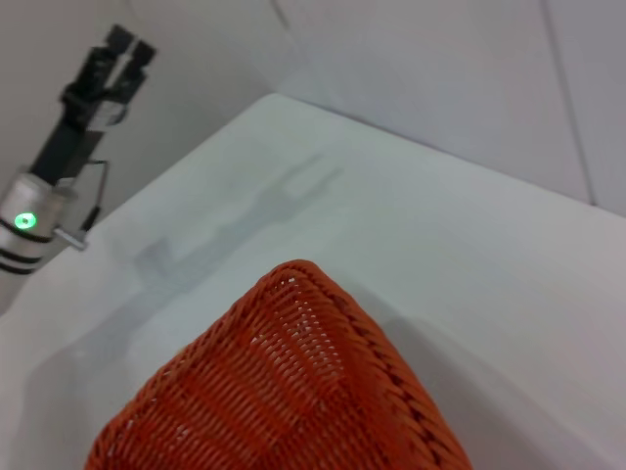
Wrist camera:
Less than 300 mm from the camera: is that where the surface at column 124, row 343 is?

No.

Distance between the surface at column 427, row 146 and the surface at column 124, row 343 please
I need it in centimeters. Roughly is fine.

39 cm

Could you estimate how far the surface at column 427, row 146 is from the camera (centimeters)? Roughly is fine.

Roughly 61 cm from the viewpoint.

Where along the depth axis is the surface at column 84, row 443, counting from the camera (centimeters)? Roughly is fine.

Around 57 cm.

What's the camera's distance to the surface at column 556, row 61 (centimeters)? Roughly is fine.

The surface at column 556, row 61 sits about 37 cm away.

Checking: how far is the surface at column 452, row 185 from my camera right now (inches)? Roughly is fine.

I'd estimate 22 in.

